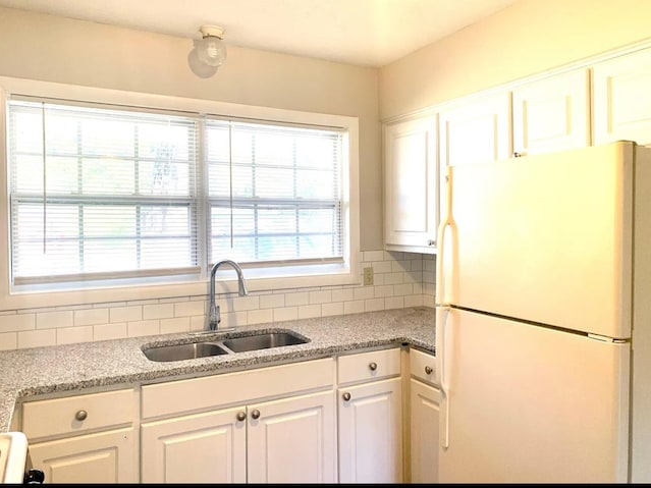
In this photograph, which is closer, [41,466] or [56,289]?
[41,466]

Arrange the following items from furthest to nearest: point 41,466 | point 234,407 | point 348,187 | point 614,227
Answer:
point 348,187
point 234,407
point 41,466
point 614,227

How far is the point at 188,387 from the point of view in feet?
6.29

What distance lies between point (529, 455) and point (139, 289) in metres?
1.76

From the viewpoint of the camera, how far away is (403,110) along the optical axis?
2801 millimetres

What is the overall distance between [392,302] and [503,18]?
64.9 inches

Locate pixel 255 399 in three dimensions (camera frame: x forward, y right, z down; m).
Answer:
(2.04, -0.29, 0.64)

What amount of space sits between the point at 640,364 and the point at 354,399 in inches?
47.4

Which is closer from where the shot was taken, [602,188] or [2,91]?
[602,188]

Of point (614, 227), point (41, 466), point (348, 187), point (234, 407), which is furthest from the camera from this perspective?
point (348, 187)

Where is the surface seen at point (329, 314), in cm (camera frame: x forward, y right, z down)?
(285, 2, 40)

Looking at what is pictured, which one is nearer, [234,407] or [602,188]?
[602,188]

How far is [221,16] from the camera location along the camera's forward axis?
222 centimetres

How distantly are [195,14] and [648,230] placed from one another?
6.37ft

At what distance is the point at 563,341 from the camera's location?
4.91ft

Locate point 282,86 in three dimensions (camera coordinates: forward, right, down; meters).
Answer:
(2.69, -0.23, -0.86)

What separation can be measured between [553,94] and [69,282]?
2236 millimetres

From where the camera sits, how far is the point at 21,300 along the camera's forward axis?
83.1 inches

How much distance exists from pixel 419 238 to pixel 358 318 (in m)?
0.56

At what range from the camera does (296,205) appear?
2.81m

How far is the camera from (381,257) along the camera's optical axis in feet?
9.91

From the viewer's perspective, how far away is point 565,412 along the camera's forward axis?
1.50 meters

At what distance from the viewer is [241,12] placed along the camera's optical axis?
2.18 m
